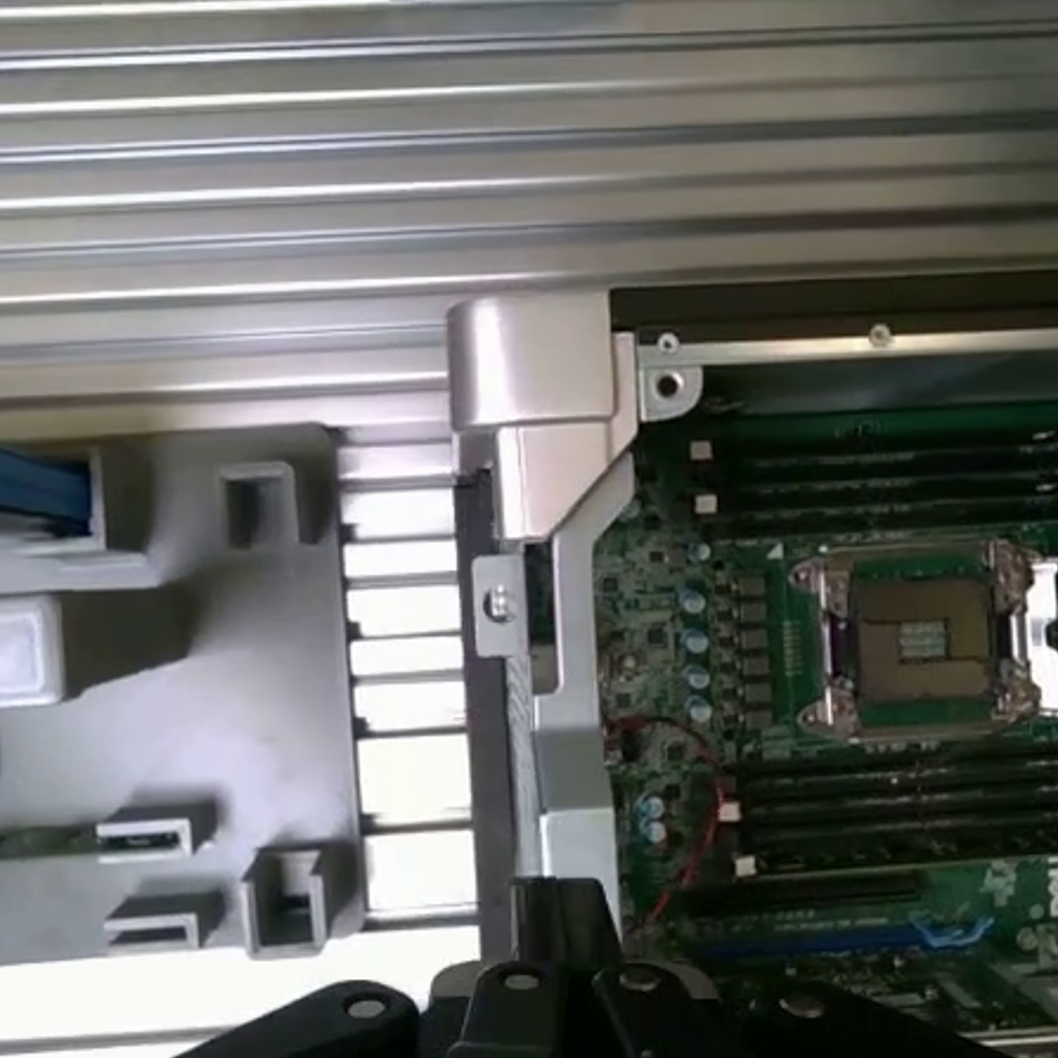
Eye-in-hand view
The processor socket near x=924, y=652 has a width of 80 mm.
